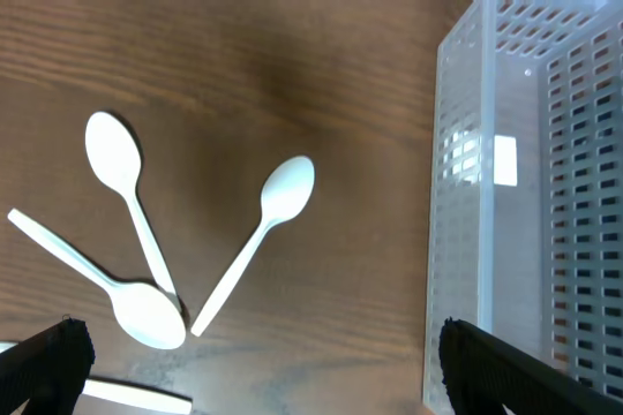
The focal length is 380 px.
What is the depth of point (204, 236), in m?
0.303
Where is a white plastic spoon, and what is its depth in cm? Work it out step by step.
Location: (290, 182)
Opposite edges: (192, 332), (308, 158)
Apparent size = √((308 - 192)² + (332 - 158)²) = 209 px
True size ≈ 17.0 cm
Depth = focal length · true size / apparent size = 380 · 17.0 / 209 = 30.9 cm
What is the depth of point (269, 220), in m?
0.308
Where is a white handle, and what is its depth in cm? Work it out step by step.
Location: (42, 235)
Opposite edges: (8, 213), (113, 286)
Apparent size = √((113 - 8)² + (286 - 213)²) = 128 px
True size ≈ 10.2 cm
Depth = focal length · true size / apparent size = 380 · 10.2 / 128 = 30.3 cm
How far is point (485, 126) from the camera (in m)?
0.250
